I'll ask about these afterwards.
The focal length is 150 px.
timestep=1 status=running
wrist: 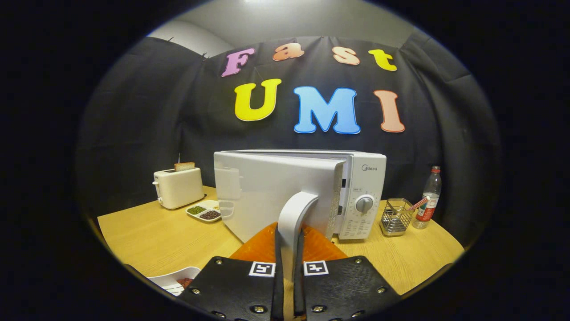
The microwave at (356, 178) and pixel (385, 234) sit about 8 in from each other.
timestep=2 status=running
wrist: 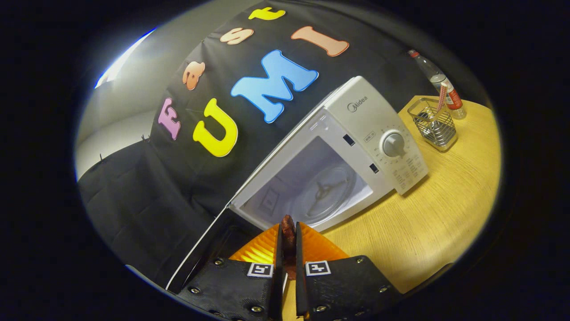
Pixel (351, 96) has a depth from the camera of 6 in.
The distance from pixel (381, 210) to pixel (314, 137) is 8 in.
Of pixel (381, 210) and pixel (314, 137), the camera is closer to pixel (314, 137).
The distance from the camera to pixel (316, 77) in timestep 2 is 20 in.
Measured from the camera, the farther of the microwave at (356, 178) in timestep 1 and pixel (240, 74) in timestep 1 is pixel (240, 74) in timestep 1.
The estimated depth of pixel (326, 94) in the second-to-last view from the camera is 26 in.
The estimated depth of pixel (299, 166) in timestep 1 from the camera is 5 in.
